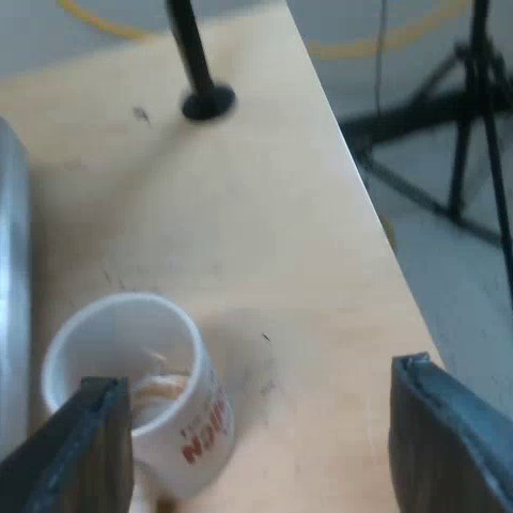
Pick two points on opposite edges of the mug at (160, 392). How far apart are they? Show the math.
Actual span ≈ 12.3 cm
Opposite edges: (64, 325), (233, 443)
Span in pixels = √((233 - 64)² + (443 - 325)²) = 206 px
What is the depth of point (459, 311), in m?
1.315
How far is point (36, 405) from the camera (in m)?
0.432
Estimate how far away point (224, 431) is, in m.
0.377
